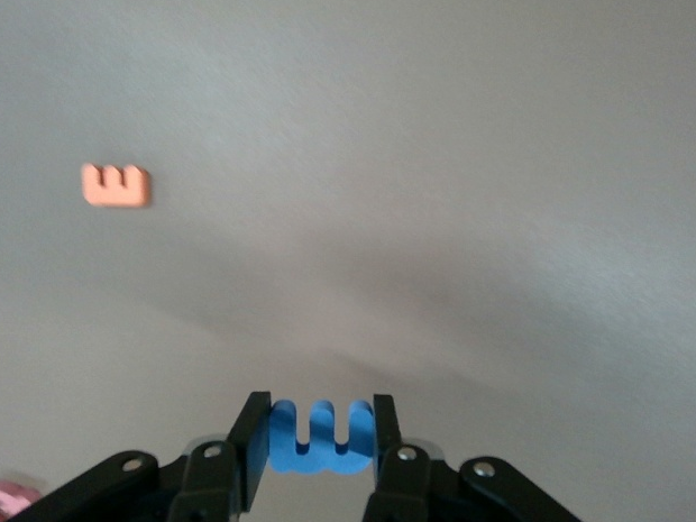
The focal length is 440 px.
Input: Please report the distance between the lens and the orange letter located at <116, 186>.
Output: 232mm.
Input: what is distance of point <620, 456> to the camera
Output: 250mm.
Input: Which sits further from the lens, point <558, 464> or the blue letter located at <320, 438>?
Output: Point <558, 464>.
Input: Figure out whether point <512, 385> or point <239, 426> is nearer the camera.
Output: Point <239, 426>.
